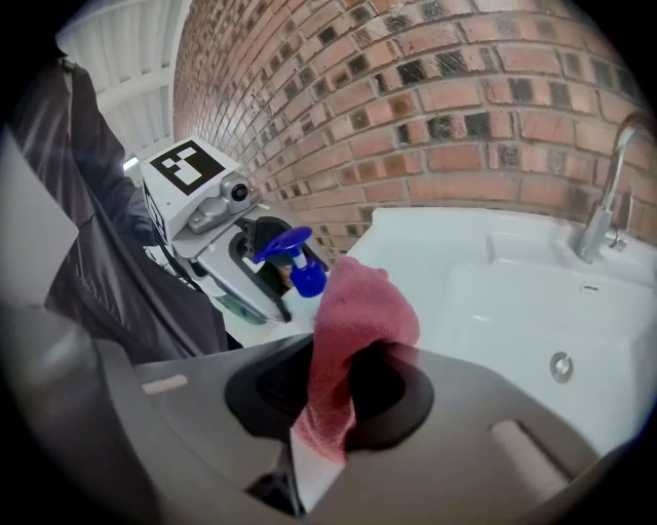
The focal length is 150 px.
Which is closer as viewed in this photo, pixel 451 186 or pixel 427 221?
pixel 451 186

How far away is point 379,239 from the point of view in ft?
1.209

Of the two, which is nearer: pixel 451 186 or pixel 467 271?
pixel 467 271

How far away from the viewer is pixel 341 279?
3.94 inches

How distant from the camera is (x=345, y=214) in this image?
0.512 metres

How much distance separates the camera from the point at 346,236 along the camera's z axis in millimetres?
575

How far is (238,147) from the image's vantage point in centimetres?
61.8

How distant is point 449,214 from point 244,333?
1773 millimetres

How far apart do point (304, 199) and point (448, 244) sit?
0.508 meters

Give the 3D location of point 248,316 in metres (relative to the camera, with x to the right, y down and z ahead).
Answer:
(-0.774, 0.543, 1.324)

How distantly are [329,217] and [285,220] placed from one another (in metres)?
0.425

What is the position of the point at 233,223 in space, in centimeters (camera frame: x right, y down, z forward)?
(-9.1, -3.4, 13.0)

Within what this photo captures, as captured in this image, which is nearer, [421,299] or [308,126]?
[421,299]

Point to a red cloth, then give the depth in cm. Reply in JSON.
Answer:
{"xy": [359, 309], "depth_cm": 8.4}

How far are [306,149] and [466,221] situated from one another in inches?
18.94

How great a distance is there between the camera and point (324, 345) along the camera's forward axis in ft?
0.256

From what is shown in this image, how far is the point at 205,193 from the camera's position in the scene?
4.07 inches

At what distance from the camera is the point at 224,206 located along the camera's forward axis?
0.118 m
